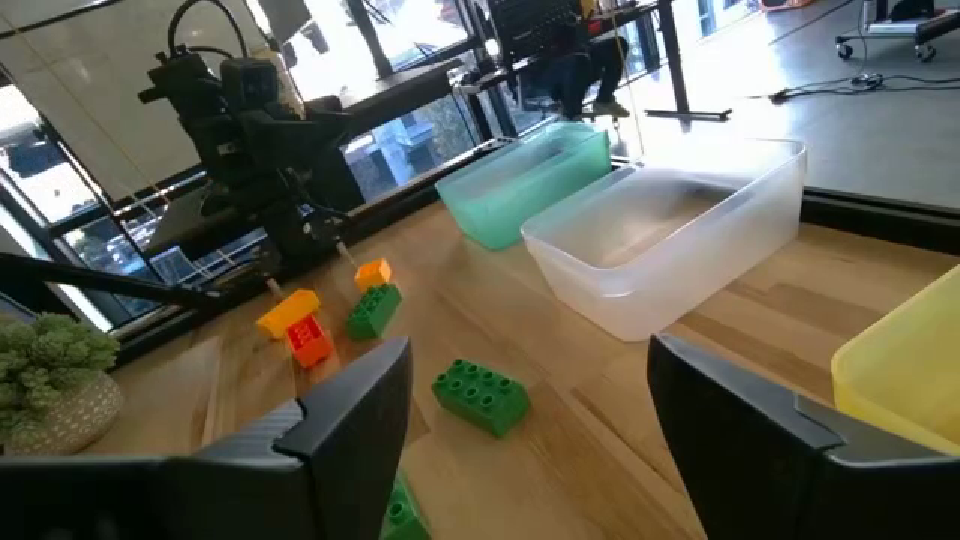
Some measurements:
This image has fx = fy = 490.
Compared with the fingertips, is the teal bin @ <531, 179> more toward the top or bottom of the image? Top.
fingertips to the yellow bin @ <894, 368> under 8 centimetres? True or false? False.
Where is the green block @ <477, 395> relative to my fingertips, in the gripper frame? Left by 1.8 centimetres; down by 12.9 centimetres; forward by 16.9 centimetres.
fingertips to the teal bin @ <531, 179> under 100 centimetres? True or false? True.
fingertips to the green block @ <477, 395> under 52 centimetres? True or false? True.
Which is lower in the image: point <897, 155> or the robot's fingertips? The robot's fingertips.
